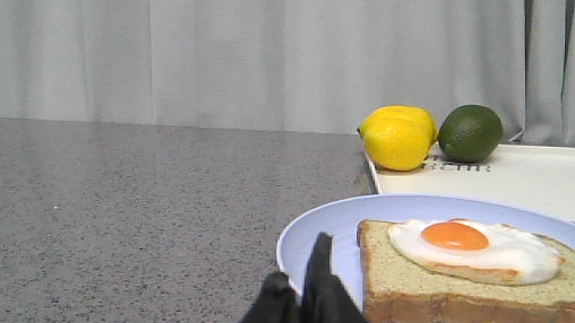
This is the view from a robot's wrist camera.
The estimated width of the lemon @ [396, 143] is 7 centimetres.
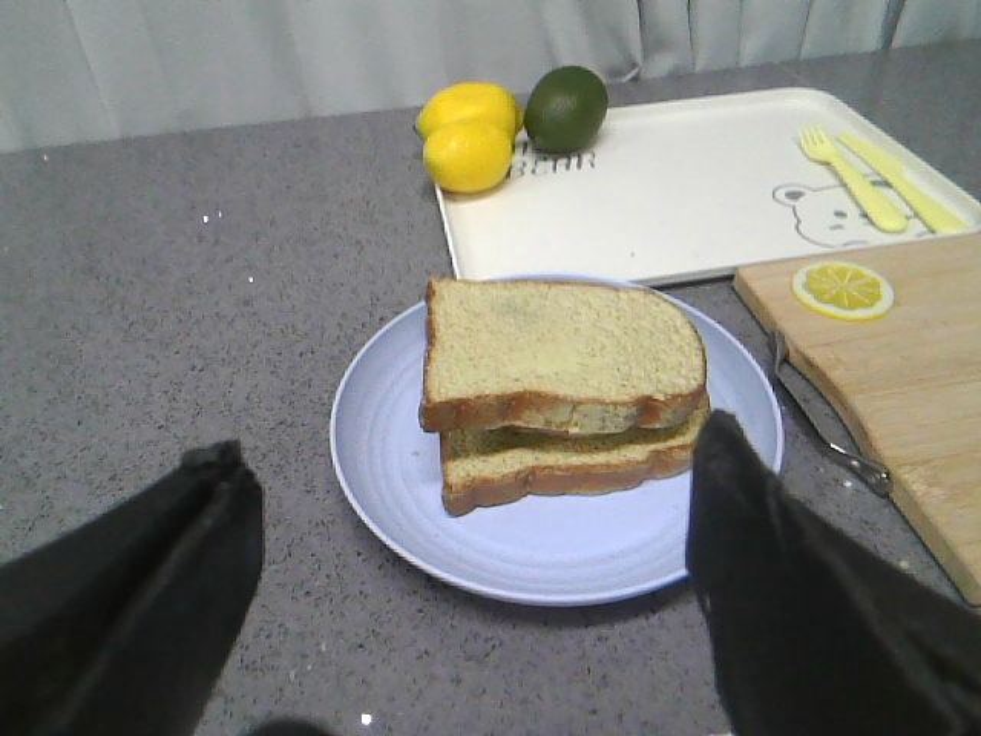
The estimated width of the top bread slice @ [570, 359] is 14 centimetres.
